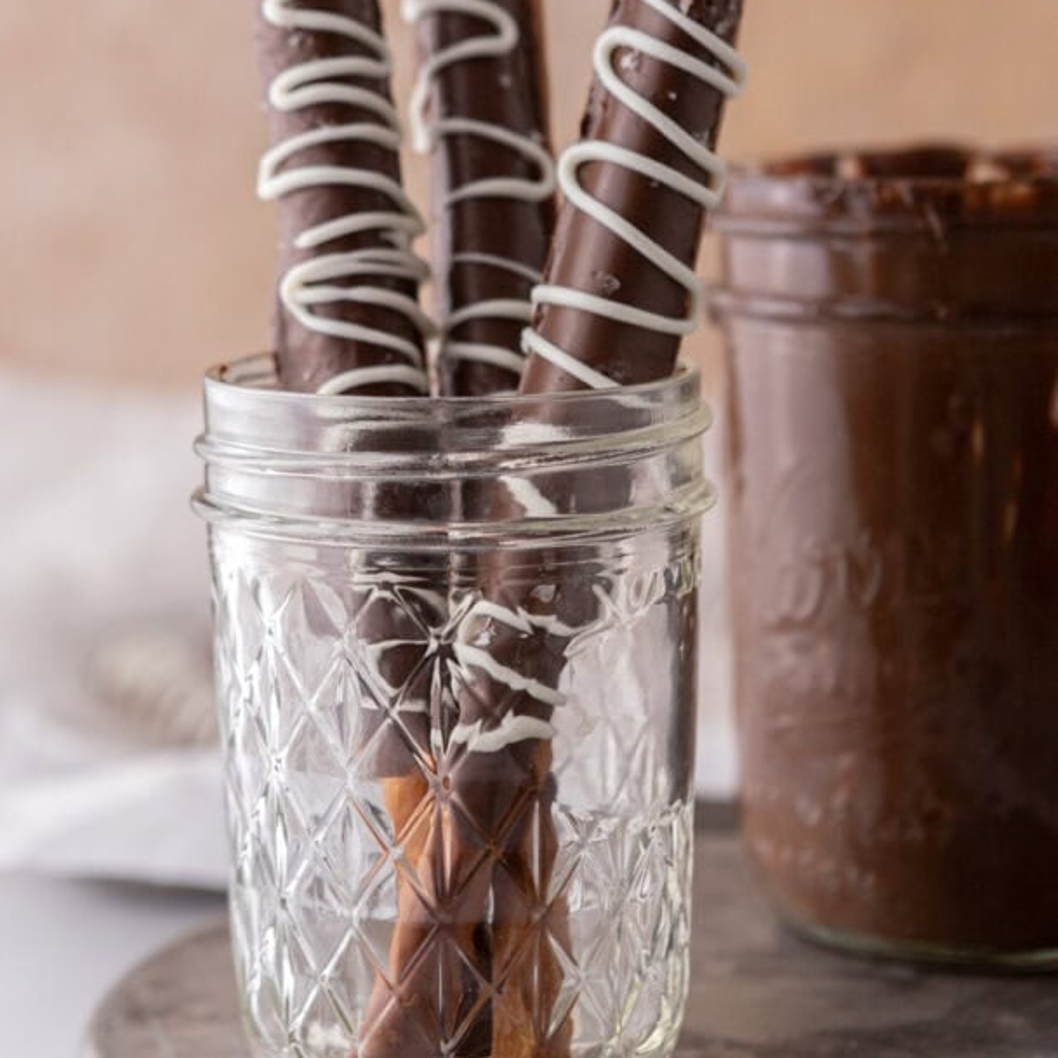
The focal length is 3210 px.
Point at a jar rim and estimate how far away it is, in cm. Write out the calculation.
Location: (452, 454)
Edges: (195, 447), (700, 457)
Size in pixels = √((700 − 195)² + (457 − 447)²) = 505 px
Actual size ≈ 6.9 cm
Depth = focal length × actual size ÷ size in pixels = 3210 × 6.9 ÷ 505 = 43.9 cm
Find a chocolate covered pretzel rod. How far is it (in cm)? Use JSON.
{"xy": [600, 337], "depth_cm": 43.9}
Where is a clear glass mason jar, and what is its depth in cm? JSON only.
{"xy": [459, 744], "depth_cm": 43.8}
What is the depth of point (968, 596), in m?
0.497
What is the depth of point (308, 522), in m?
0.442
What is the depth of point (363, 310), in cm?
45.5
